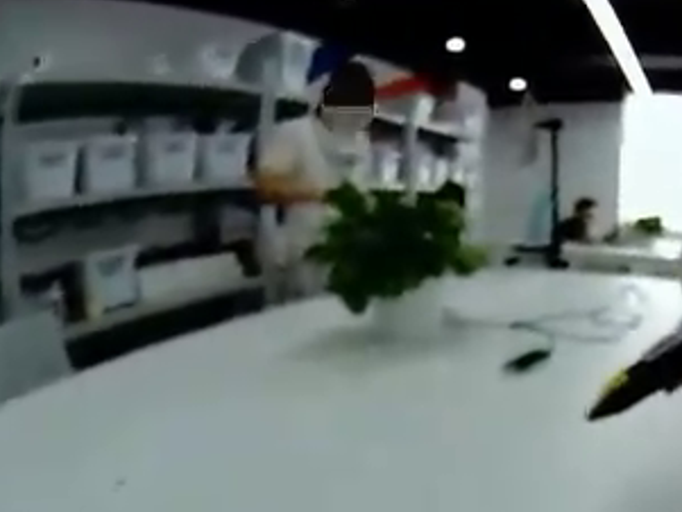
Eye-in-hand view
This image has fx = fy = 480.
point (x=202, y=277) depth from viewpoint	2699 mm
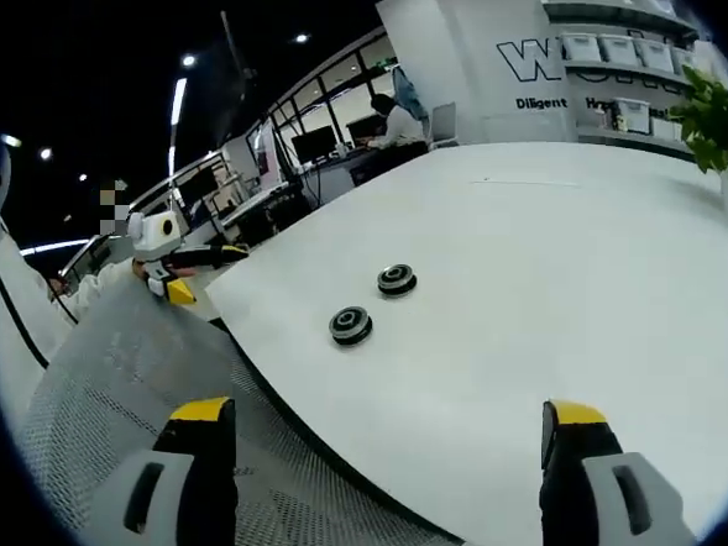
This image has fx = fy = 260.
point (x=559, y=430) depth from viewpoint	61 mm
